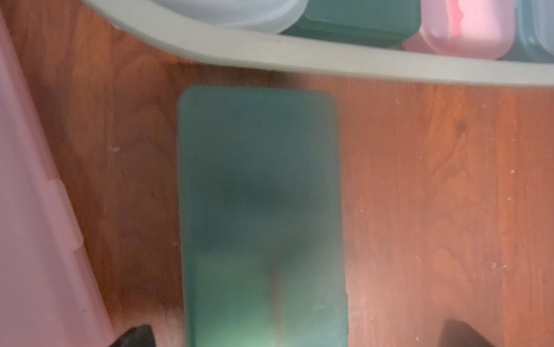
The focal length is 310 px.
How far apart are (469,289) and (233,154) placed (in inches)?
6.72

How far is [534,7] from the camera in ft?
0.573

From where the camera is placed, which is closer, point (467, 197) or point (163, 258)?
point (163, 258)

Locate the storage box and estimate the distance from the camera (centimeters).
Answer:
(343, 65), 9.5 centimeters

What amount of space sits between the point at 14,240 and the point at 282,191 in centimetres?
10.2

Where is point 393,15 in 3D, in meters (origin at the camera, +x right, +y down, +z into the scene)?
(0.056, -0.071, 0.142)

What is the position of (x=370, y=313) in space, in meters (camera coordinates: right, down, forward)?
(0.052, 0.072, 0.171)

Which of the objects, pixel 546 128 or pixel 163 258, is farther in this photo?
pixel 546 128

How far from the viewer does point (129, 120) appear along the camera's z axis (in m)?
0.138

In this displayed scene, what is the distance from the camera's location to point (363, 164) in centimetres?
16.9

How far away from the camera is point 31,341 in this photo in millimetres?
123

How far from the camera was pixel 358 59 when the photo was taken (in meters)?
0.096

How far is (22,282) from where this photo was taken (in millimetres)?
125

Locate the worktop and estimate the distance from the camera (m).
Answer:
(535, 210), 0.207 m

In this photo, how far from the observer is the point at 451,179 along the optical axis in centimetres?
18.6

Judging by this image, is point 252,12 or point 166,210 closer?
point 252,12

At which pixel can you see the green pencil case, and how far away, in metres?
(262, 234), 0.133 metres

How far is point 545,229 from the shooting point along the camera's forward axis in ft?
0.687

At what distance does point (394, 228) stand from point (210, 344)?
0.360ft

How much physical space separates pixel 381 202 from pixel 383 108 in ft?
0.164
